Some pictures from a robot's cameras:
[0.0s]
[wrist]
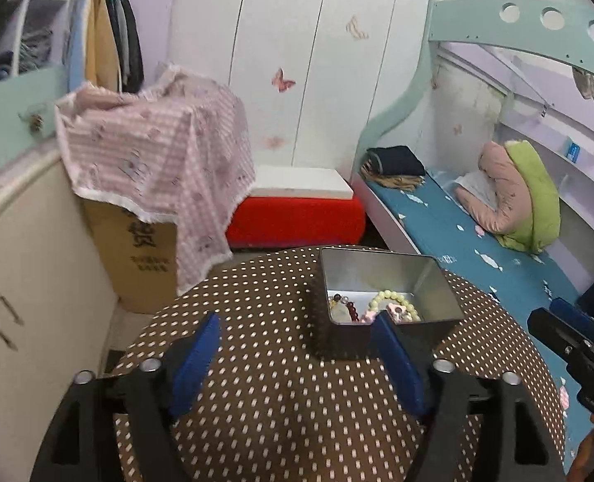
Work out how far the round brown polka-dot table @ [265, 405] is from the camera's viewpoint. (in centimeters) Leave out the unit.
18.9

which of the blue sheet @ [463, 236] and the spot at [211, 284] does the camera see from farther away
blue sheet @ [463, 236]

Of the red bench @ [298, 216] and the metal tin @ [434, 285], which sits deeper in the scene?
red bench

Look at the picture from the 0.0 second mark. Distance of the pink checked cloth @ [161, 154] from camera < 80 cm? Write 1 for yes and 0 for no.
1

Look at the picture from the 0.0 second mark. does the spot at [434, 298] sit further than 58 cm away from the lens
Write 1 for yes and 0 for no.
0

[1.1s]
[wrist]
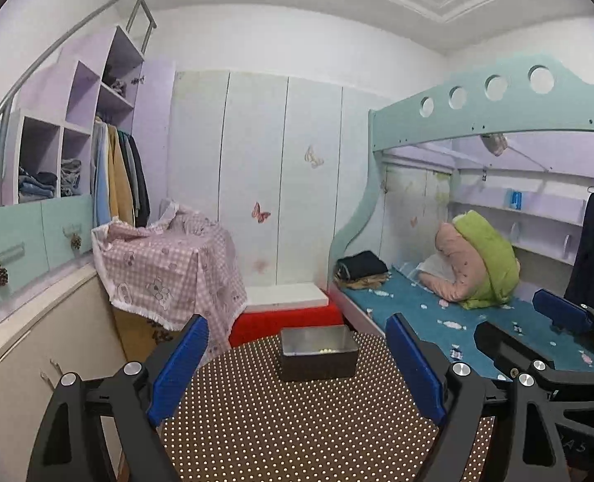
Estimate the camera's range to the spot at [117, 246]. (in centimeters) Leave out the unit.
84.6

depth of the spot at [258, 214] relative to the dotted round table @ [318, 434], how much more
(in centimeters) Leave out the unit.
136.9

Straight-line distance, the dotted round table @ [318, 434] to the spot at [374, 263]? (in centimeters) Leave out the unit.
145.5

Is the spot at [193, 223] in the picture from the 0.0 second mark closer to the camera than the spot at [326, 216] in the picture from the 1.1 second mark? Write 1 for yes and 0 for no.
1

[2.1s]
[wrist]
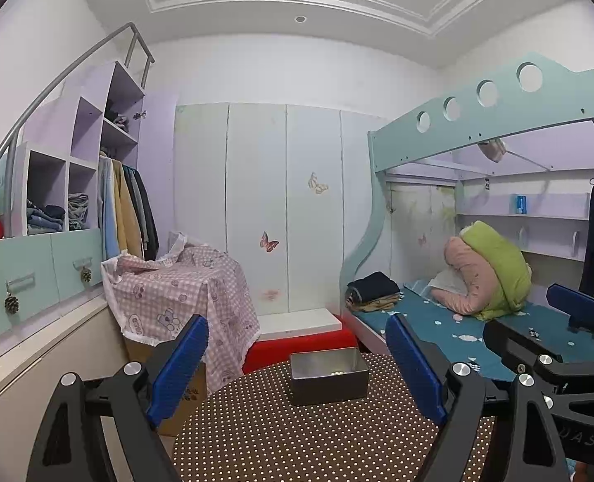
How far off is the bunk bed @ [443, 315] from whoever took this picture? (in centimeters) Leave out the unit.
136.4

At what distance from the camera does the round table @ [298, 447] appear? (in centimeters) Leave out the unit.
30.0

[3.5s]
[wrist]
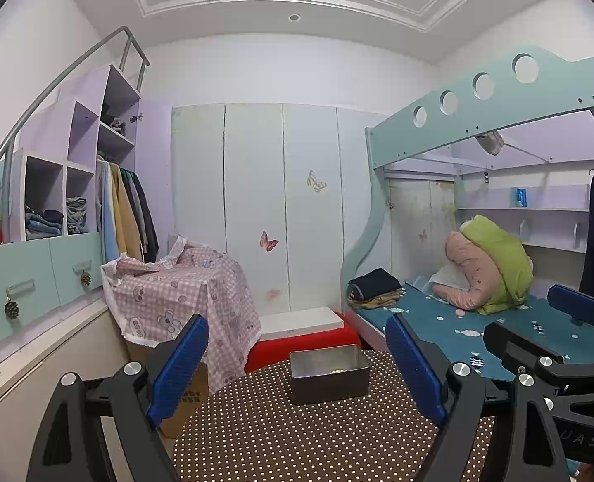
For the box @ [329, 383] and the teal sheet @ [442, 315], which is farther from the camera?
teal sheet

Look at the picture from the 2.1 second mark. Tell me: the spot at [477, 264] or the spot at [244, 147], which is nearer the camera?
spot at [477, 264]

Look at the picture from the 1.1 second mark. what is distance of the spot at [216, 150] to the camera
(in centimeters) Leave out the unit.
152.0

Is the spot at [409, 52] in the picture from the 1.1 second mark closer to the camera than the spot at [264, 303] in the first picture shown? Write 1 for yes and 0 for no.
0

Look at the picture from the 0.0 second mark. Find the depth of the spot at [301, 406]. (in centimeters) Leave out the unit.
19.2

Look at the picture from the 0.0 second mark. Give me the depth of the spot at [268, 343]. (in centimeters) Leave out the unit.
24.3

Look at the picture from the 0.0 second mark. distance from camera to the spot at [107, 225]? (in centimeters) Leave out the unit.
70.0

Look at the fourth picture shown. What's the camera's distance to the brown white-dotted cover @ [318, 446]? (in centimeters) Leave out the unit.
29.4

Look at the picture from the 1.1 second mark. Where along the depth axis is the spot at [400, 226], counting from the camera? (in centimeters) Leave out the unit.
194.1

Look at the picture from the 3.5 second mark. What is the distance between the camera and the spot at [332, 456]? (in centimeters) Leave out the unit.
27.0

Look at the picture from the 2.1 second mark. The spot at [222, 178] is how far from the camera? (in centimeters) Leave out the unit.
160.1

